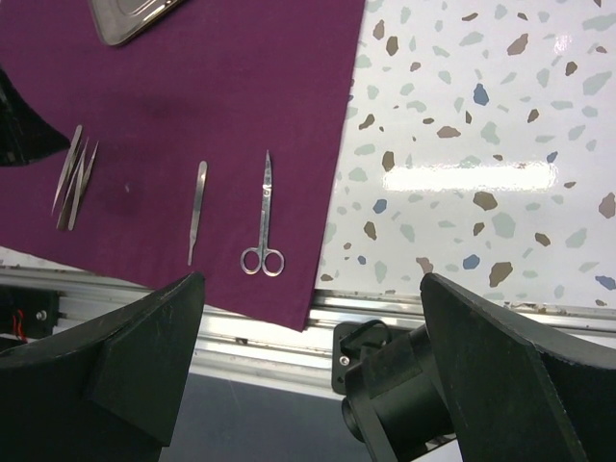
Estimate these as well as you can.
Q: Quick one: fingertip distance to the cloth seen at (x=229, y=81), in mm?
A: Approximately 372 mm.
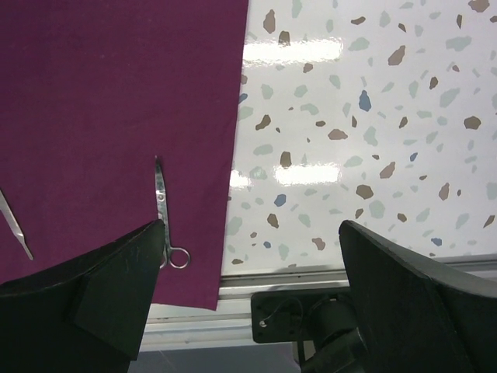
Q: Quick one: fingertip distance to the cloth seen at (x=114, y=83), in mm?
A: Approximately 243 mm.
